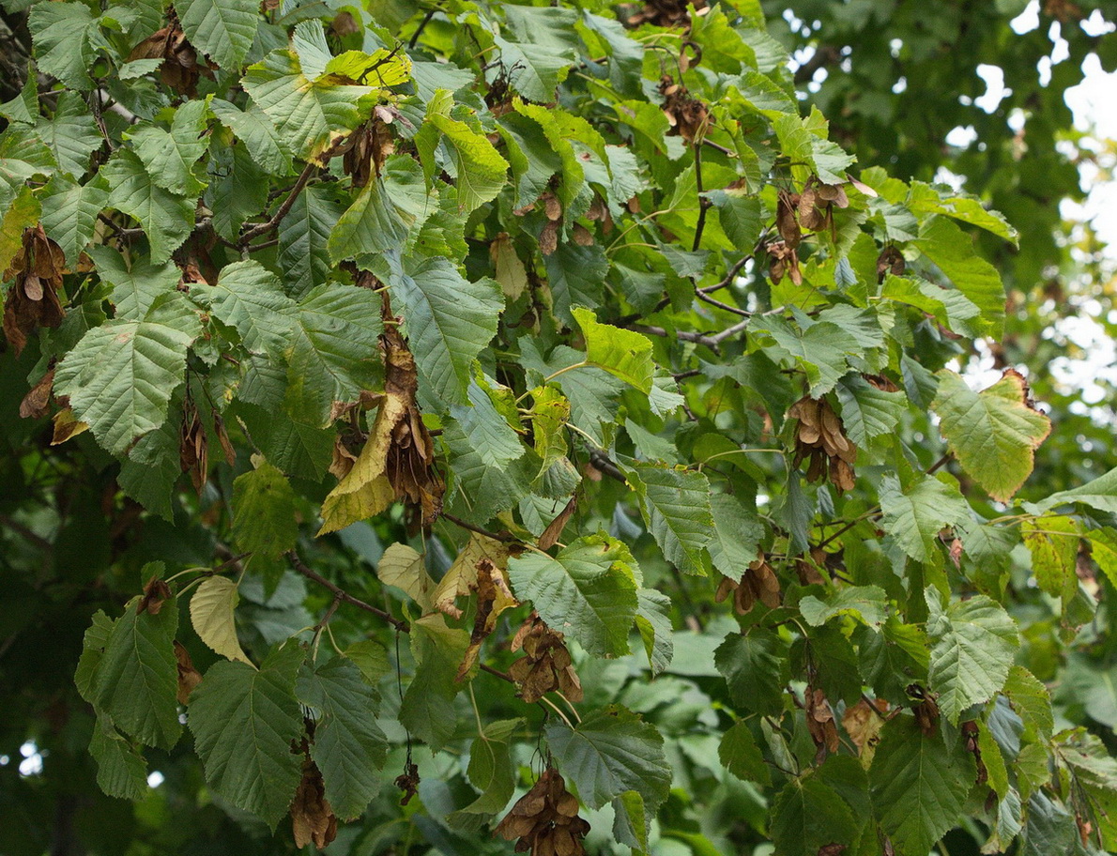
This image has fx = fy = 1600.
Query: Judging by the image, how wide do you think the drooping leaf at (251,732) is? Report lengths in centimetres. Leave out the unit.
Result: 7.3
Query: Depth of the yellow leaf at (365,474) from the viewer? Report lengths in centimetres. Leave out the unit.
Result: 98.0
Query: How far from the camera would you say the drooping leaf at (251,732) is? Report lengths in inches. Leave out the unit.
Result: 42.8
